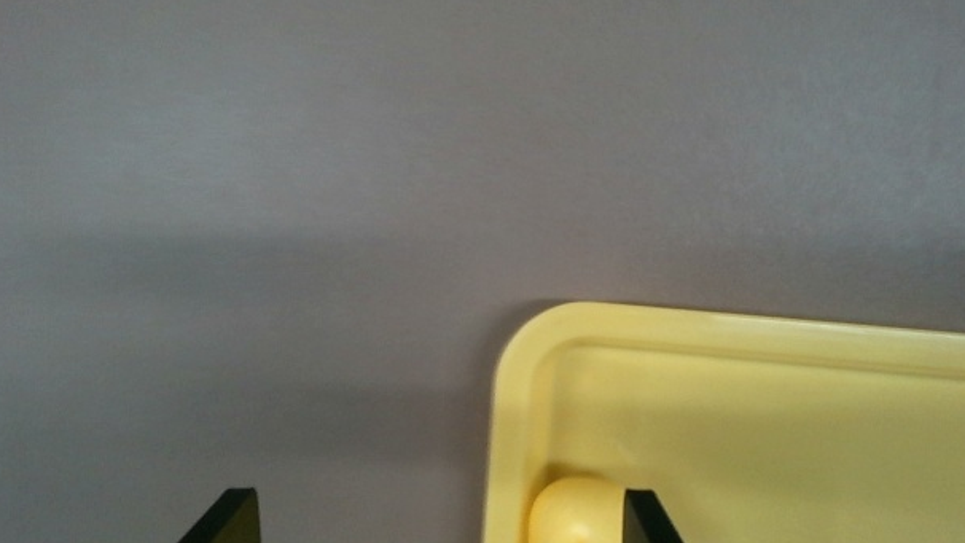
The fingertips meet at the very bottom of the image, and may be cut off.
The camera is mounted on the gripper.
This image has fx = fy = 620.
1. Is the gripper more to the left than the tray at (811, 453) is?
Yes.
2. If the gripper moves 6.7 cm in the direction it points, is it still short of the tray, or not?
Yes.
